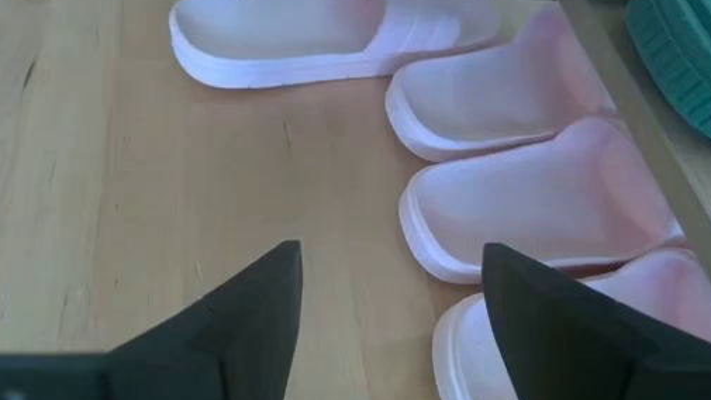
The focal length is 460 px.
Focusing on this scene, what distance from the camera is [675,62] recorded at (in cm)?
14.8

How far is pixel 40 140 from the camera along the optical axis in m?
0.277

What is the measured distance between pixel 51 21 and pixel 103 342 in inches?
9.34

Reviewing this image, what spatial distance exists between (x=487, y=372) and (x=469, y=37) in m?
0.246

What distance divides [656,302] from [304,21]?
298 millimetres

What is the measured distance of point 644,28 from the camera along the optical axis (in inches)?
6.18

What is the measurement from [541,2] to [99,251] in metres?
0.426

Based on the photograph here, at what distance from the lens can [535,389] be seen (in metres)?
0.083

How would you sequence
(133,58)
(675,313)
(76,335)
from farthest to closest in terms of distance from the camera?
(133,58)
(675,313)
(76,335)

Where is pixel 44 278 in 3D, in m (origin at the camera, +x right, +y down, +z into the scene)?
(-0.166, 0.042, 0.240)

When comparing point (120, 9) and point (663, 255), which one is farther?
point (120, 9)

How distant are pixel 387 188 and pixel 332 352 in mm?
113

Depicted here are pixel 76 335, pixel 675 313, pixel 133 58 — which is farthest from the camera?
pixel 133 58

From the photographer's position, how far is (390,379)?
0.813 ft

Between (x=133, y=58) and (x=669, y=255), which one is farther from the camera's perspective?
(x=133, y=58)

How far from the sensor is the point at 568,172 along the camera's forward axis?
314 mm

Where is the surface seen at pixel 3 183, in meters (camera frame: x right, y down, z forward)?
(-0.204, -0.009, 0.260)

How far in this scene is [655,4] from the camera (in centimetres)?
15.2

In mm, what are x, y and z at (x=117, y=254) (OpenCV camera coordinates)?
(-133, 30, 253)

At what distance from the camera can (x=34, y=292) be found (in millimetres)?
235

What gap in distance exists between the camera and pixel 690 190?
152 mm

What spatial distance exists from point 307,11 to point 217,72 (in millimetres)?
89

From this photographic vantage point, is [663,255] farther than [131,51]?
No
